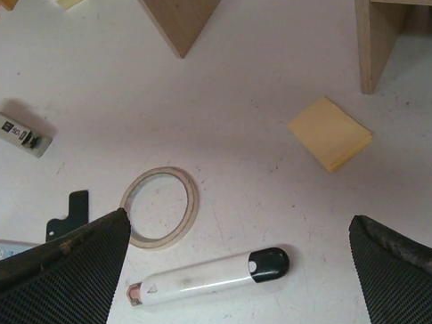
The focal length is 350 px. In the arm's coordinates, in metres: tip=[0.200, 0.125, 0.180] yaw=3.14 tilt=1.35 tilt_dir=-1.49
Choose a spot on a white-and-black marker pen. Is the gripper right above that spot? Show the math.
White-and-black marker pen: at (209, 276)
Spot straight below the gripper: (309, 288)
Offset right in the picture ~ -0.087 m
Offset up in the picture ~ 0.012 m
Picture right, in the arm's axes = (cos(yaw), sin(yaw)) = (cos(3.14), sin(3.14)) = (-1.000, 0.002)
Picture up, in the arm's axes = (-sin(yaw), cos(yaw)) = (-0.002, -1.000)
Move = offset right * picture right + offset up * picture up = -0.087 * (-1.000, 0.002) + 0.012 * (-0.002, -1.000) = (0.087, -0.012) m
New position = tip + move = (0.200, 0.125) + (0.087, -0.012) = (0.287, 0.113) m
Length of the move = sqrt(0.087**2 + (-0.012)**2) = 0.088 m
Lined up (within 0.02 m)? 0.088 >= 0.02, so no
